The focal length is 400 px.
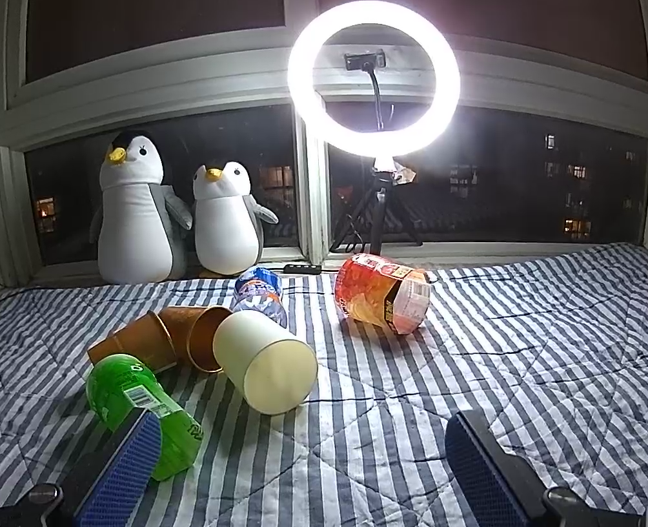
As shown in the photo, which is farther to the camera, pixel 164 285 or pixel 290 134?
pixel 290 134

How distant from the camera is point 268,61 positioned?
64.1 cm

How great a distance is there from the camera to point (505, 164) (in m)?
0.770

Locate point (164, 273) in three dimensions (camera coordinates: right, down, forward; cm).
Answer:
(-28.8, 1.5, 68.1)

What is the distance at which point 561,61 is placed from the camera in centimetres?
66.6

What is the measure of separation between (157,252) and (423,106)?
1.794ft

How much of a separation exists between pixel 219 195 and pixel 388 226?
341 millimetres

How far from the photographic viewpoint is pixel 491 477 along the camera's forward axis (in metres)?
0.079

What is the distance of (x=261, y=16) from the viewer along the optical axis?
639 millimetres

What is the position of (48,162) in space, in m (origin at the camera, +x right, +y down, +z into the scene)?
(-0.627, -0.252, 0.738)

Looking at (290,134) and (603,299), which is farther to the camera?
(290,134)

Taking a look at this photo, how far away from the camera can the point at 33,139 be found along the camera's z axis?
2.203 ft

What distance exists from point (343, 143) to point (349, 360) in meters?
0.371

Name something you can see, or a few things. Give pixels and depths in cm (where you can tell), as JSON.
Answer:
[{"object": "lit ring light", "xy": [374, 79]}, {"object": "green cup", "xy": [142, 405]}, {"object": "orange-red cup", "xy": [381, 295], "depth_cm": 45.1}, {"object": "cream cup", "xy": [268, 363], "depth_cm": 32.5}]

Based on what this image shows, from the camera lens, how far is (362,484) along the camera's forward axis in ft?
0.851

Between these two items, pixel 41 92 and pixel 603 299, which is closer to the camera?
pixel 603 299

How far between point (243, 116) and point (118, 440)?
0.734 metres

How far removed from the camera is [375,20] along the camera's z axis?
0.509 meters
